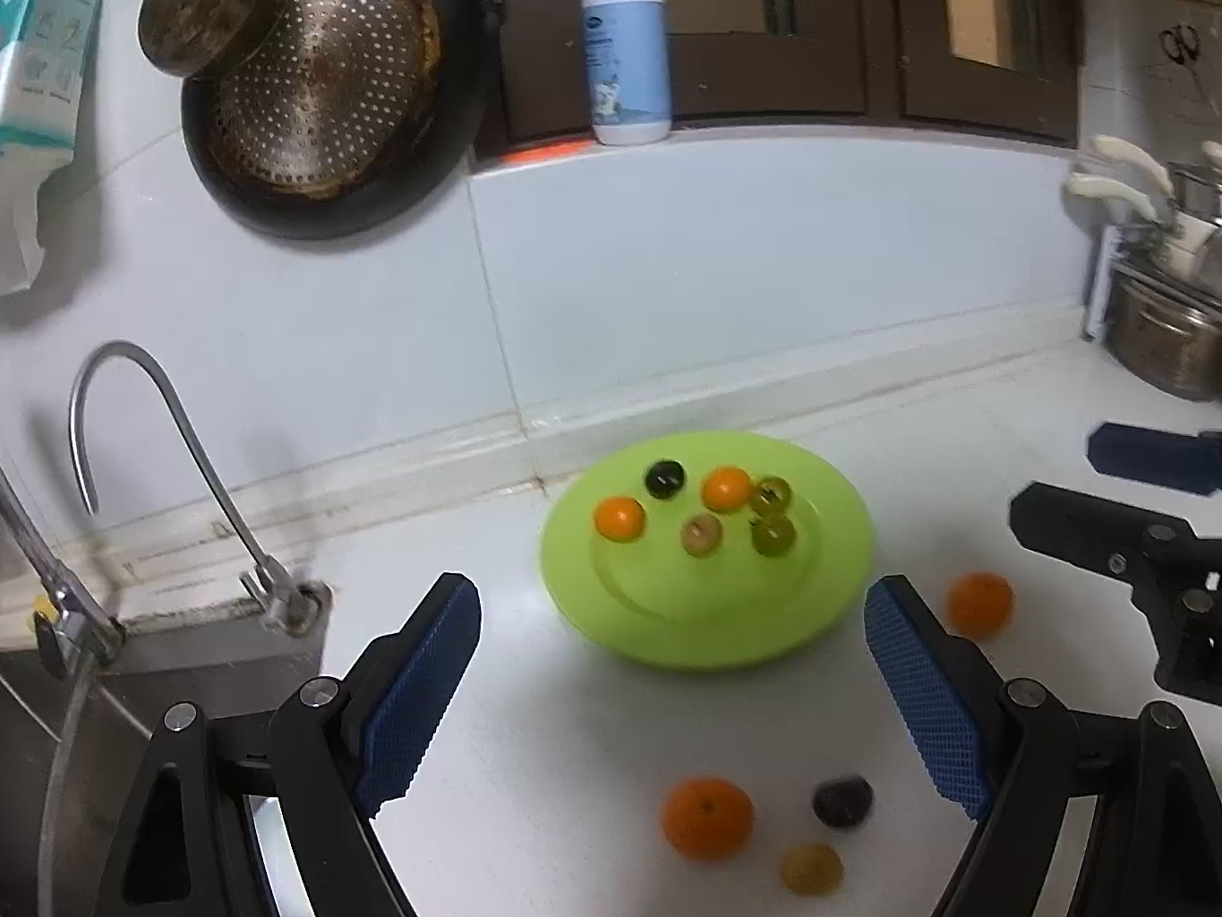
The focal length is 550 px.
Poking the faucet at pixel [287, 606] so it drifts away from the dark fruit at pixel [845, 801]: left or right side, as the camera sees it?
right

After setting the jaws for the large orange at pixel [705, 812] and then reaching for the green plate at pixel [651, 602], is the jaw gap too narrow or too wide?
too narrow

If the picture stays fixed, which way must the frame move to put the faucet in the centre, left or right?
left

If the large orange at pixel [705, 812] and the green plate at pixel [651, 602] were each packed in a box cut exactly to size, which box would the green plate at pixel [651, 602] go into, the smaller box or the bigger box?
the bigger box

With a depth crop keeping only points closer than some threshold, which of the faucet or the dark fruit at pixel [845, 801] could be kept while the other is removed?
the dark fruit

